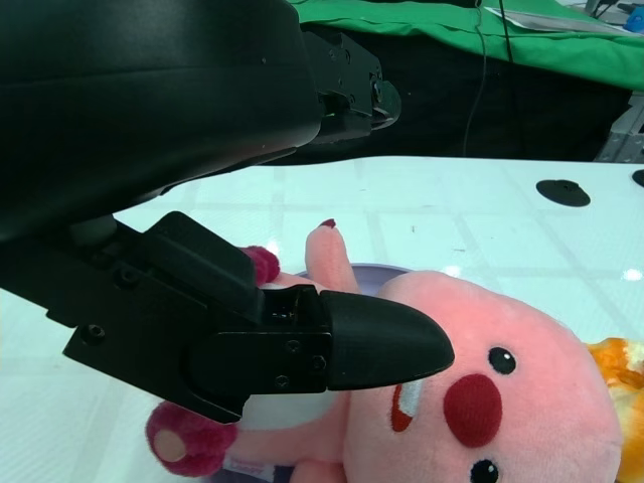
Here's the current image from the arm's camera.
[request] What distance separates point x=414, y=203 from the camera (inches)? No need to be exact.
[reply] 17
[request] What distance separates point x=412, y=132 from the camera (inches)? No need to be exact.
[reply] 29
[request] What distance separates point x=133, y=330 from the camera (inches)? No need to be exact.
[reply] 3
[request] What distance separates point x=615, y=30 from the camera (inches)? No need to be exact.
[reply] 30
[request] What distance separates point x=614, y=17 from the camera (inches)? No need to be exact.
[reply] 44
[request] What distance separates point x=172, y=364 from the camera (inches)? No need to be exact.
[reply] 3
